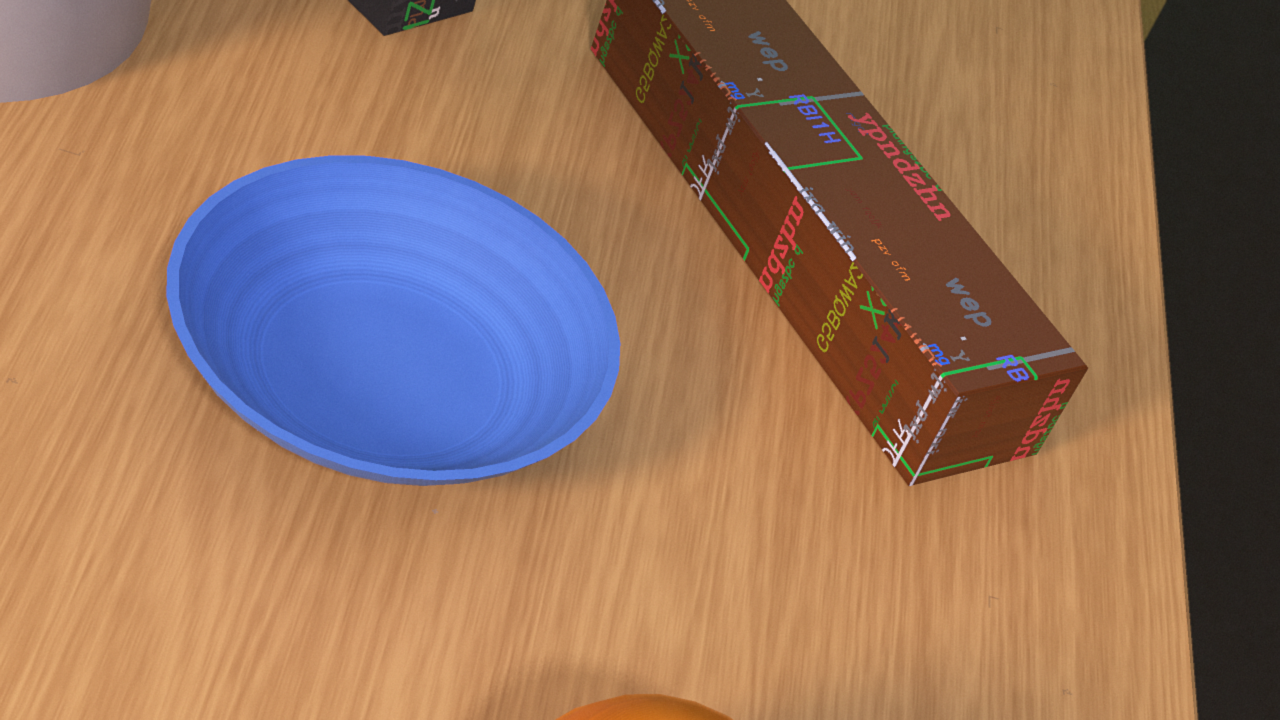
Tell which is farther away: the bowl near x=392, y=319 or the spot at pixel x=997, y=178.
The spot at pixel x=997, y=178
Tell which is farther away: the spot at pixel x=479, y=37 or the spot at pixel x=1277, y=589.
The spot at pixel x=1277, y=589
Tell which is farther away: the spot at pixel x=510, y=404 or the spot at pixel x=1064, y=317.
The spot at pixel x=1064, y=317
Tell which is farther away: the spot at pixel x=187, y=668 or the box near x=844, y=232.
The box near x=844, y=232
How far away from the viewer does the spot at pixel x=793, y=210 sit, in millimetres?
623 mm
how far is the spot at pixel x=1277, y=589 from the box near x=844, y=232 in real life
Report lengths in millimetres.
702 mm
